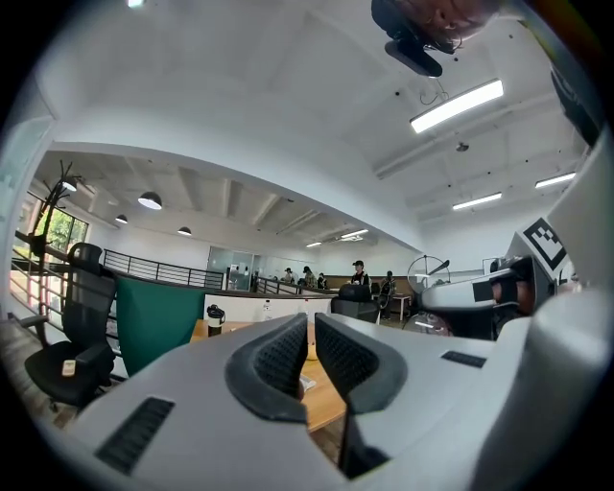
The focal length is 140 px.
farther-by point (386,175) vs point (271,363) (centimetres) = 258
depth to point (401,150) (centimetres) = 218
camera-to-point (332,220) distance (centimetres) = 496
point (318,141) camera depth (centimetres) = 200
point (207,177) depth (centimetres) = 323
